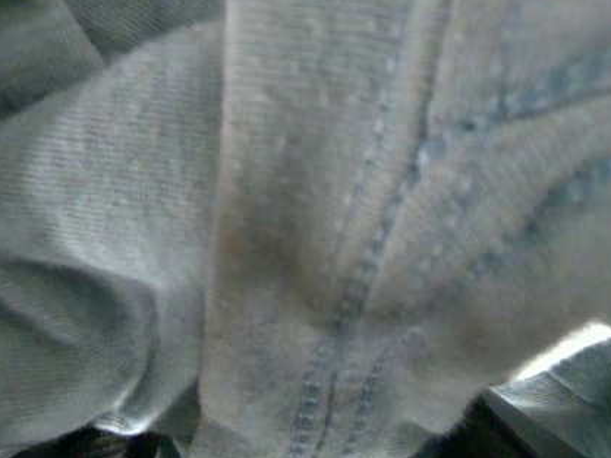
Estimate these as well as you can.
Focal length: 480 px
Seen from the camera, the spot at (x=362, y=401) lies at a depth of eight centimetres.
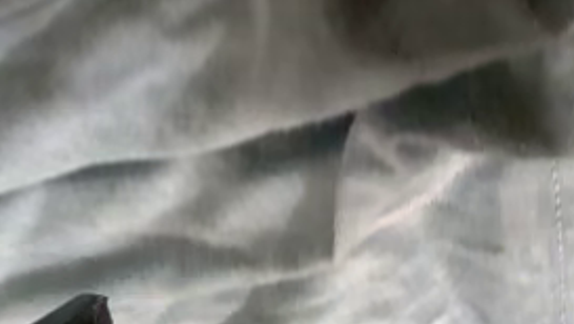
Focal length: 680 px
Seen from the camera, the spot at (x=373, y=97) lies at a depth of eleven centimetres.
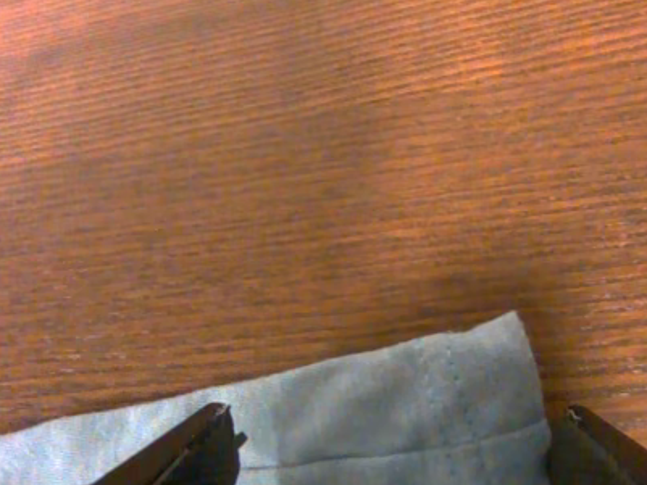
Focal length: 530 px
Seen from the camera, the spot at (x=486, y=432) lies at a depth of ten centimetres.
